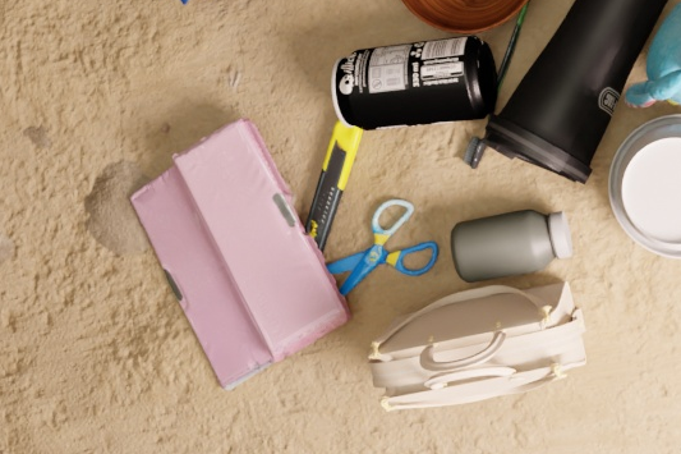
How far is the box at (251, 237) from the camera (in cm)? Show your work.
Edges: (188, 149), (291, 355)
Real span ≈ 23.0 cm
Span in the image = √((291 - 188)² + (355 - 149)²) = 230 px
Focal length ≈ 1170 px
Distance from the camera = focal length · real span / span in the image = 1170 · 23.0 / 230 = 117.0 cm
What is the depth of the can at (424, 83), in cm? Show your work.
Edges: (330, 89), (497, 74)
Real span ≈ 16.1 cm
Span in the image = √((497 - 330)² + (89 - 74)²) = 168 px
Distance from the camera = focal length · real span / span in the image = 1170 · 16.1 / 168 = 112.1 cm
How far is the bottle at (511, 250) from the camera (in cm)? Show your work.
Edges: (451, 254), (570, 234)
Real span ≈ 11.4 cm
Span in the image = √((570 - 451)² + (254 - 234)²) = 121 px
Distance from the camera = focal length · real span / span in the image = 1170 · 11.4 / 121 = 110.2 cm
